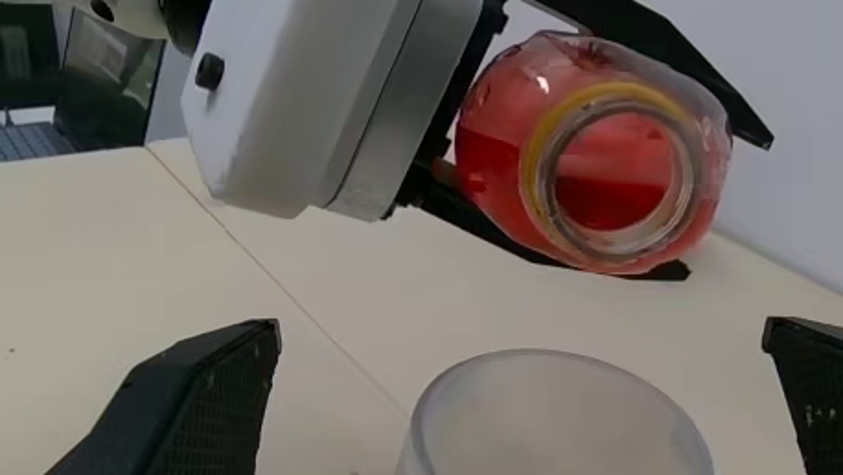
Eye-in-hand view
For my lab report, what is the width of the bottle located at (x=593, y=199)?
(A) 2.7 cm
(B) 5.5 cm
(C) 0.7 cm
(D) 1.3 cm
B
